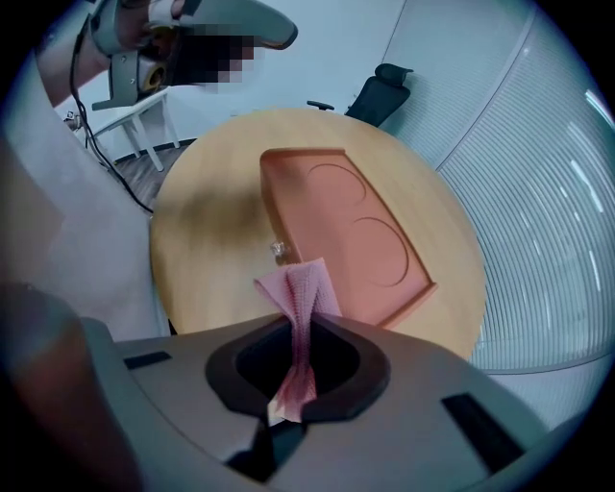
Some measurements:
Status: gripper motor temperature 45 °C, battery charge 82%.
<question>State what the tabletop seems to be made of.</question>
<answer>The tabletop seems to be made of light-coloured wood or a wood-look laminate.</answer>
<question>Depth of the pink cloth at (303,312) from the viewer? Measure in m. Answer in a sentence.</question>
<answer>Along the camera's viewing axis, the pink cloth at (303,312) is 0.092 metres out.</answer>
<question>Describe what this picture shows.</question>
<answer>A gripper holds a pink cloth over a round wooden-looking table with a salmon-pink tray on it, in a room with a black office chair and a ribbed, translucent-looking wall.</answer>
<question>Kindly provide the distance between the spot at pixel (427,226) and the pink cloth at (303,312). Measure in m. Answer in a sentence.</question>
<answer>The distance from the spot at pixel (427,226) to the pink cloth at (303,312) is 0.371 metres.</answer>
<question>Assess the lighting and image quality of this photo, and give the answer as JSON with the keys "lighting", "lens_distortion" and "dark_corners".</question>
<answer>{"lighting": "bright indoor", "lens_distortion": "strong fisheye", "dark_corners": true}</answer>
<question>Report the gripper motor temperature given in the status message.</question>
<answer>The gripper motor temperature is 45 °C.</answer>
